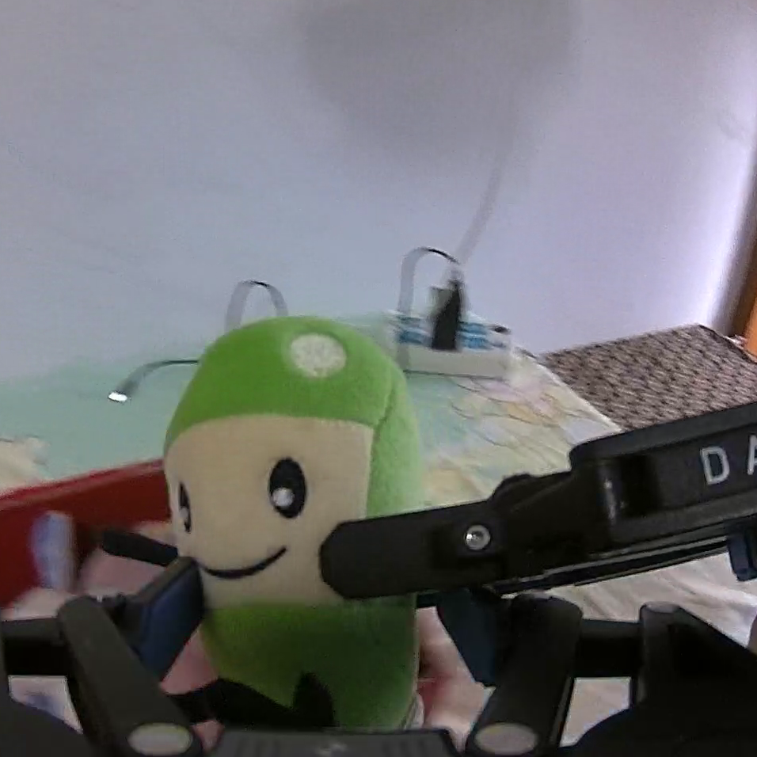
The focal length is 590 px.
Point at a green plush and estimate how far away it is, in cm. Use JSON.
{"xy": [293, 431], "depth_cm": 12.9}
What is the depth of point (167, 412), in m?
0.624
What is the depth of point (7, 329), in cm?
61.7
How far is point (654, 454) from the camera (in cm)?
8.0
